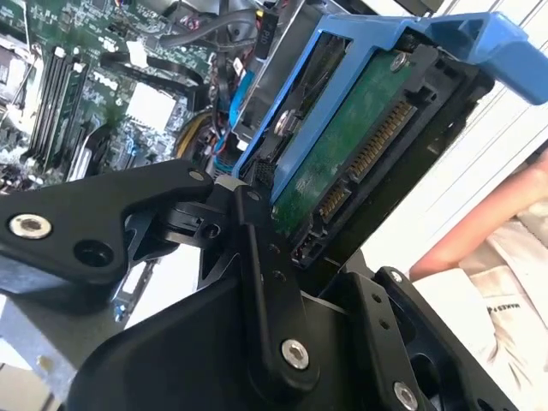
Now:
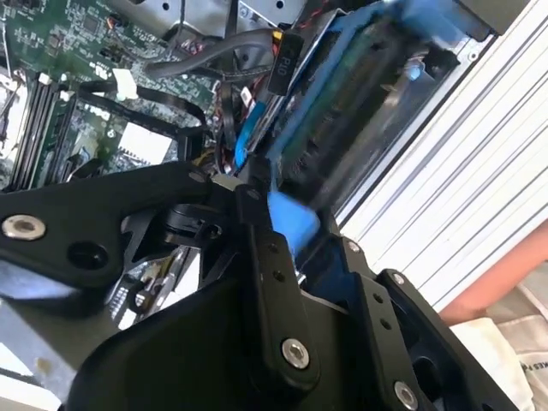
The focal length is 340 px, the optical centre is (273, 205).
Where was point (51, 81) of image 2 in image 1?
[65, 54]
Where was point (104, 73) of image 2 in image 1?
[112, 46]
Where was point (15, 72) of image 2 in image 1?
[32, 46]
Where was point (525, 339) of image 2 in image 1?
[492, 286]
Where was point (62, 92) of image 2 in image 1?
[76, 64]
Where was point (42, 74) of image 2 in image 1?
[57, 47]
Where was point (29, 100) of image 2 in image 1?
[45, 72]
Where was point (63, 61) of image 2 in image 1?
[75, 36]
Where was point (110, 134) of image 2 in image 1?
[118, 103]
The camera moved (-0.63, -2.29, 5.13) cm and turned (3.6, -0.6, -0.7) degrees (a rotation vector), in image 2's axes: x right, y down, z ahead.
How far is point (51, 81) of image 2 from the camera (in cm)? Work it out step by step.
Match in image 1: (65, 54)
Lens distortion: small
With the camera's turn undone = (65, 54) rotated by (-3.6, 0.6, 0.7) degrees = (77, 77)
Disparity in x = 77 − 51 = 26 px
Pixels from centre = 77 − 273 = -196 px
Depth = (focal length × move right − pixels from centre × move ahead) ÷ disparity = (340 × (-0.63) − (-196) × 5.13) ÷ 26 = (-214.2 − (-1005.48)) ÷ 26 = 791.28 ÷ 26 = 30.4 cm
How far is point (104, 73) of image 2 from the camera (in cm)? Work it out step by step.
Match in image 1: (112, 46)
Lens distortion: small
With the camera's turn undone = (112, 46) rotated by (-3.6, 0.6, 0.7) degrees = (122, 70)
Disparity in x = 122 − 104 = 18 px
Pixels from centre = 122 − 273 = -151 px
Depth = (focal length × move right − pixels from centre × move ahead) ÷ disparity = (340 × (-0.63) − (-151) × 5.13) ÷ 18 = (-214.2 − (-774.63)) ÷ 18 = 560.43 ÷ 18 = 31.1 cm
